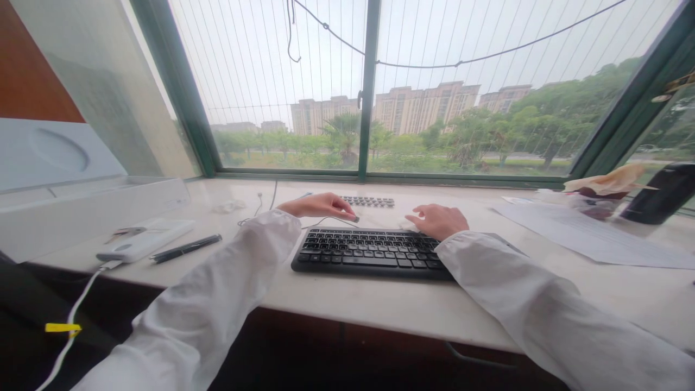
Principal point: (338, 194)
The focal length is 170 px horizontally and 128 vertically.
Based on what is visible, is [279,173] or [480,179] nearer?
[480,179]

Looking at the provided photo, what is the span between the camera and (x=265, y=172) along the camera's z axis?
1139mm

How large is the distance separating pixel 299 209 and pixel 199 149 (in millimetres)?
1078

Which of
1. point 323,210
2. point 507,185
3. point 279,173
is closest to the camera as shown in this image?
point 323,210

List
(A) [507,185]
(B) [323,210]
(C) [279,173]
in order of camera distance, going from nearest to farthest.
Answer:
(B) [323,210]
(A) [507,185]
(C) [279,173]

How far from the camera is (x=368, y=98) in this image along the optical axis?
2.217ft

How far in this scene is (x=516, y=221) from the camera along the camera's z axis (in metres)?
0.476

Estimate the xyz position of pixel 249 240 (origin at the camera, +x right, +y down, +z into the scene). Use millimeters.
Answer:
(-129, 88, 244)

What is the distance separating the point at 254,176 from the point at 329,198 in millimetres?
913

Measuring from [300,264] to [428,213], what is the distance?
0.271 m

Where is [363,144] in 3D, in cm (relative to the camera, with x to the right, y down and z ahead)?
(11.6, -30.4, 77.1)

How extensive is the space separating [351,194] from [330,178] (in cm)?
34.4

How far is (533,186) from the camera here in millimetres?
748

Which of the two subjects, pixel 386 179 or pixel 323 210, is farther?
pixel 386 179

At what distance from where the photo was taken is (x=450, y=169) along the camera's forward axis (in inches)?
249.20

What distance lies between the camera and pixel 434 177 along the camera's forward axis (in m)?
0.847

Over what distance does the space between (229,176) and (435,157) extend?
5039mm

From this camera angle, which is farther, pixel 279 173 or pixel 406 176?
pixel 279 173

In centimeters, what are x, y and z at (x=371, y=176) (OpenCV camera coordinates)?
(17.1, -12.3, 86.9)

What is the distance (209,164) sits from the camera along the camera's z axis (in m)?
1.042

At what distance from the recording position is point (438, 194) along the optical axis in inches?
27.22

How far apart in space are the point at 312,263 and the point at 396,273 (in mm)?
142

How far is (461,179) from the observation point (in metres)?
0.836
